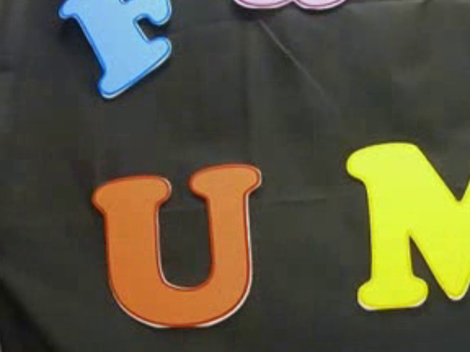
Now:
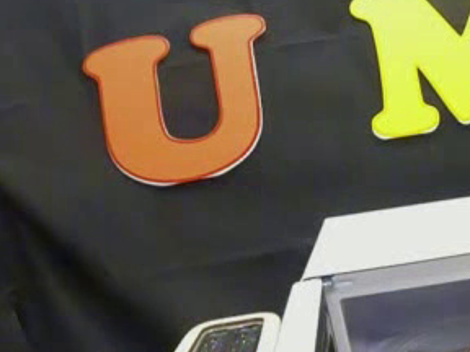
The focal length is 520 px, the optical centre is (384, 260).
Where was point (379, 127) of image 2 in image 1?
[364, 298]
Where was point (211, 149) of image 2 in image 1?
[202, 299]
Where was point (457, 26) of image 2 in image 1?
[456, 190]
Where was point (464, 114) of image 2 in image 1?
[454, 290]
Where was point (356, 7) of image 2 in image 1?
[353, 164]
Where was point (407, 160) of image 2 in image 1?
[392, 331]
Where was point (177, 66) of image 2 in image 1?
[176, 211]
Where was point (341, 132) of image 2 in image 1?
[329, 297]
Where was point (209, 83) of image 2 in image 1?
[205, 234]
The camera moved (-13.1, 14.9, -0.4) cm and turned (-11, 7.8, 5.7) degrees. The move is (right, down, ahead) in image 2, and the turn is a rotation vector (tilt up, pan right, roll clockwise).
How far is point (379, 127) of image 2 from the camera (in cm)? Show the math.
Match in image 1: (364, 298)
Lens distortion: too large to triangulate
Depth ≈ 79.8 cm
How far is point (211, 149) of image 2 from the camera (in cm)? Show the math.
Match in image 1: (202, 299)
Lens distortion: too large to triangulate
Depth ≈ 75.9 cm
